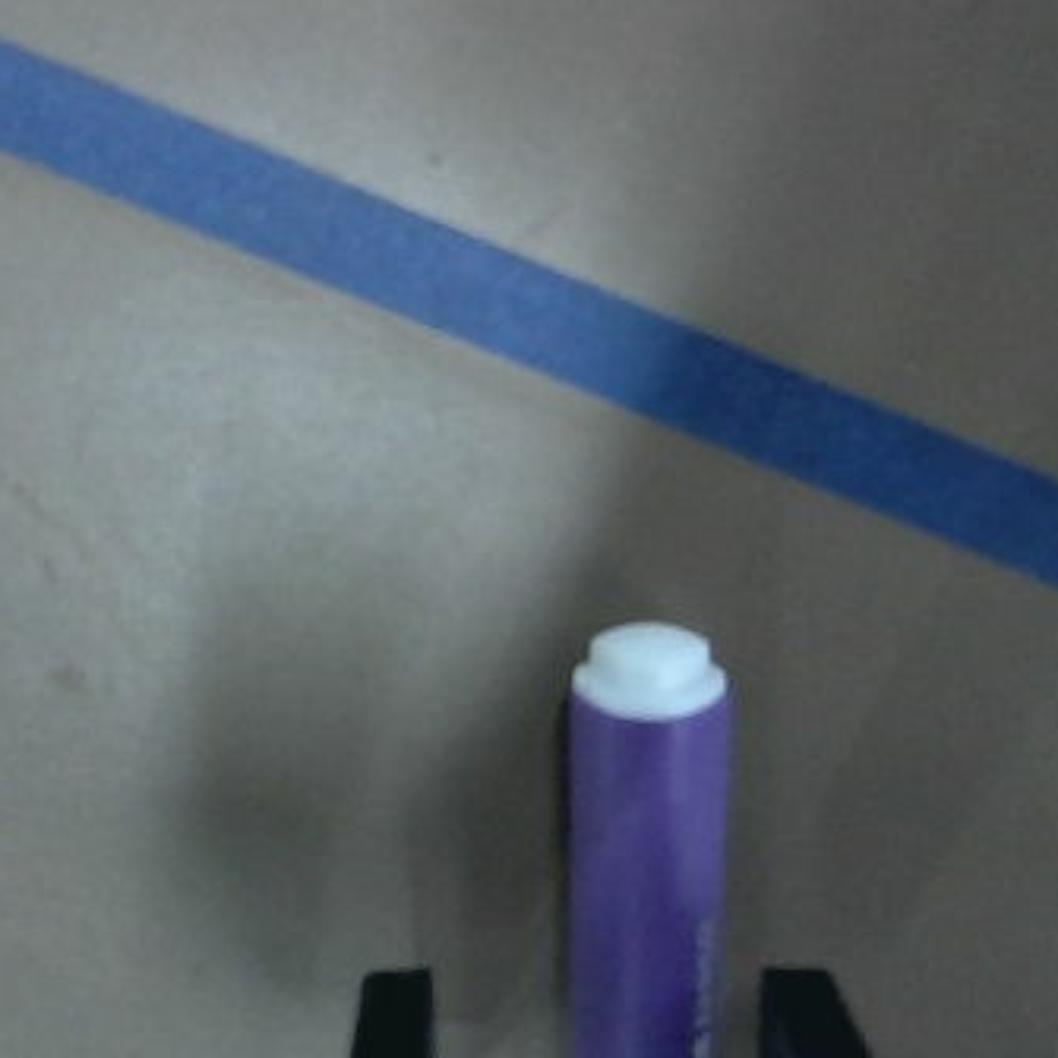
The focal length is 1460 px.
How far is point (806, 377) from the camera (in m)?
0.15
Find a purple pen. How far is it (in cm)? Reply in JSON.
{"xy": [652, 715], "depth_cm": 14.5}
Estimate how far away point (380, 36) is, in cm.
14.0
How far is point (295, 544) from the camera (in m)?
0.15
